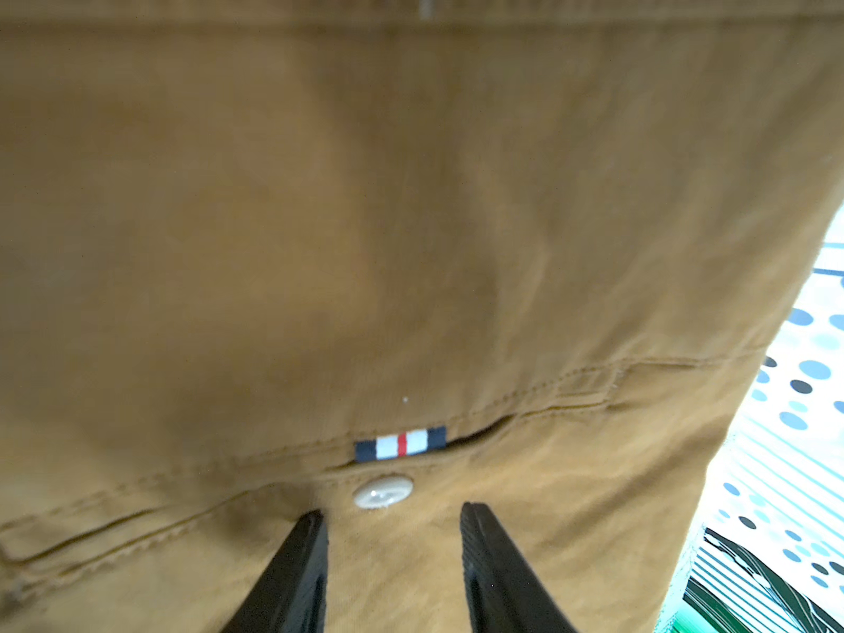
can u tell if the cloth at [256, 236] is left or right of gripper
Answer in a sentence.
The side of the gripper that the cloth at [256, 236] is on is the left.
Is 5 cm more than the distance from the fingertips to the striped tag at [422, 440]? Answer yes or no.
Yes.
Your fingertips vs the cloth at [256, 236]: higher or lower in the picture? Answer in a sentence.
The fingertips are lower in the picture.
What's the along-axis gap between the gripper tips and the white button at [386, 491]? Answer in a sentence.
The white button at [386, 491] lies ahead of the gripper tips, along the gripper axis, by 6 mm.
